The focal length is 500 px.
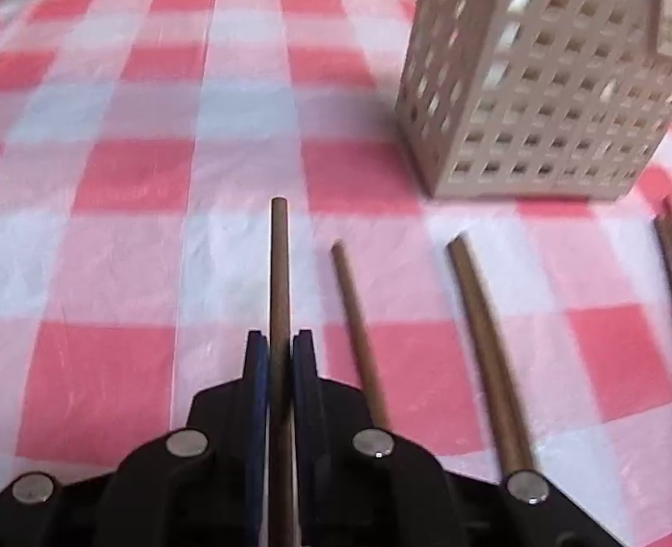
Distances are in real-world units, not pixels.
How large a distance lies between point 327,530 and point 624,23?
22.2 centimetres

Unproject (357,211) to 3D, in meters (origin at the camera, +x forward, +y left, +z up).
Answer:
(0.238, -0.011, 0.029)

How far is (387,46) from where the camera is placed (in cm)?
35.7

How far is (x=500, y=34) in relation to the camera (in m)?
0.175

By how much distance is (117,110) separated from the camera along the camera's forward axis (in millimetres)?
263

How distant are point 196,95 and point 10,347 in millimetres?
187

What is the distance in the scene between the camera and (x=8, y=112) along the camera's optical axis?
0.250m

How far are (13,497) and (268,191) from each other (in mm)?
196

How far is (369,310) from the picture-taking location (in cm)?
20.4

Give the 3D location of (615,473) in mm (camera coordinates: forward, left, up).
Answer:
(171, -116, -84)

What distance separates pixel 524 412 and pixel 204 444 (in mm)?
148

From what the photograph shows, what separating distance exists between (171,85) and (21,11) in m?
0.220

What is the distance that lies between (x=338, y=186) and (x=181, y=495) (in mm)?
197

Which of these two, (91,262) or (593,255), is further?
(593,255)

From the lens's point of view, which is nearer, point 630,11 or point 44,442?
point 44,442

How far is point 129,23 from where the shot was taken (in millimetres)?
336

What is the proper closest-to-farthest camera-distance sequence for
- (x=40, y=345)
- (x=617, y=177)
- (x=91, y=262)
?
(x=40, y=345)
(x=91, y=262)
(x=617, y=177)

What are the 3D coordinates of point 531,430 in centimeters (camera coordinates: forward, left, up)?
(18.0, -7.8, -6.2)

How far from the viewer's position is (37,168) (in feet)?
0.735

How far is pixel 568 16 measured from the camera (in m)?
0.171

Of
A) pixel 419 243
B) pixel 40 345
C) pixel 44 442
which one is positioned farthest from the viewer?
pixel 419 243

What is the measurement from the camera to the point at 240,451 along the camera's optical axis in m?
0.076
